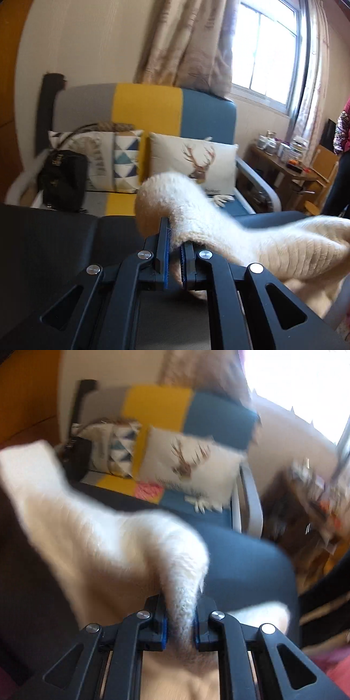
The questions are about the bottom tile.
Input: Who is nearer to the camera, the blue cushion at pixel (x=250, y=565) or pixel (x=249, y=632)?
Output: Pixel (x=249, y=632)
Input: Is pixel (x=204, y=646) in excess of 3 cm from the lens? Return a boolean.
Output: True
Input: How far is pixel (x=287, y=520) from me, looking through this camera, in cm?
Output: Approx. 97.6 cm
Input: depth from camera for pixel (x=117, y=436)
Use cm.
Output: Approx. 74.1 cm
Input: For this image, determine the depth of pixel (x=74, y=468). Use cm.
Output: Approx. 73.6 cm
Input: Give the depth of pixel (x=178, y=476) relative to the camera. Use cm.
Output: Approx. 81.2 cm
